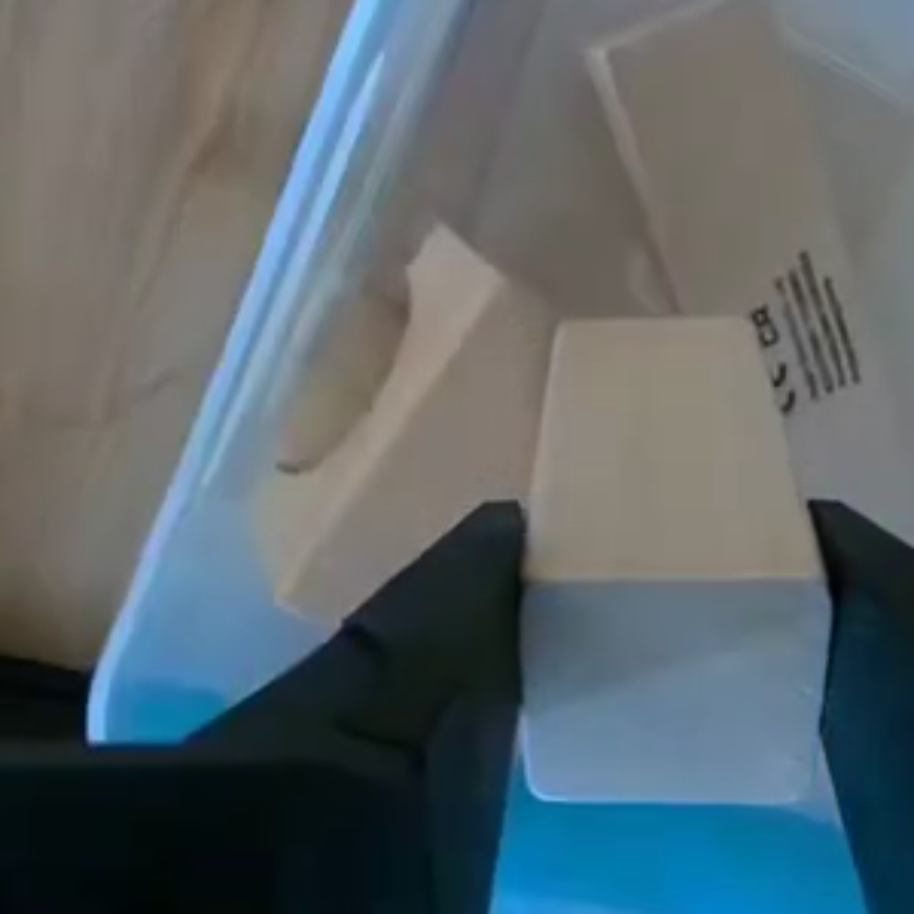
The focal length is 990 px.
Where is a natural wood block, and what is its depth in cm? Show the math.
Position in the image: (434, 455)
Edges: (308, 614), (525, 293)
Size in pixels = √((525 − 308)² + (614 − 293)²) = 387 px
Physical size ≈ 5.9 cm
Depth = focal length × physical size ÷ size in pixels = 990 × 5.9 ÷ 387 = 15.1 cm
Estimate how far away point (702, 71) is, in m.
0.164
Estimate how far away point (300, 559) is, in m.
0.148
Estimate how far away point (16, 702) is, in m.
0.194
